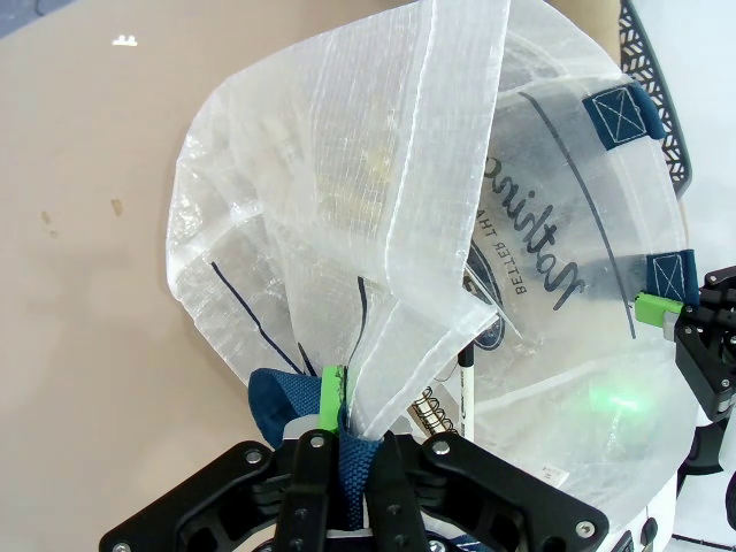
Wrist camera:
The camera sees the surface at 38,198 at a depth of 22.9 centimeters.
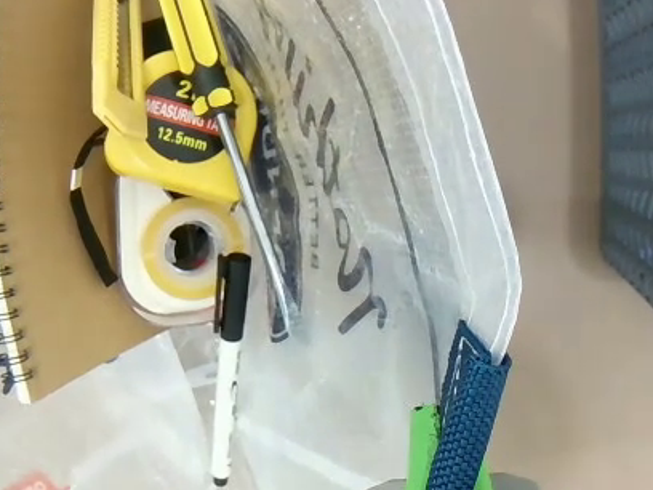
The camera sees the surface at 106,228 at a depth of 23.5 centimeters.
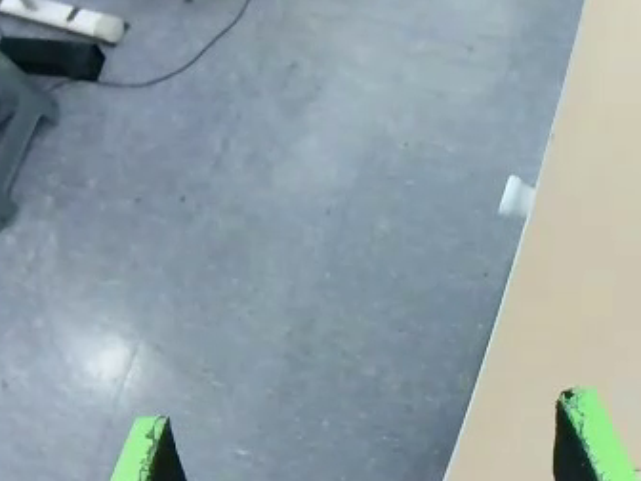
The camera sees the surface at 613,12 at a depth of 45.3 centimeters.
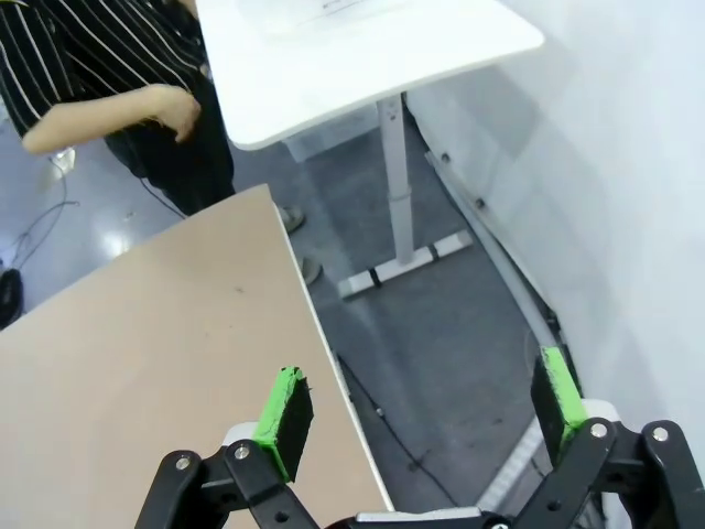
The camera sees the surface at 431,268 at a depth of 132.5 centimeters.
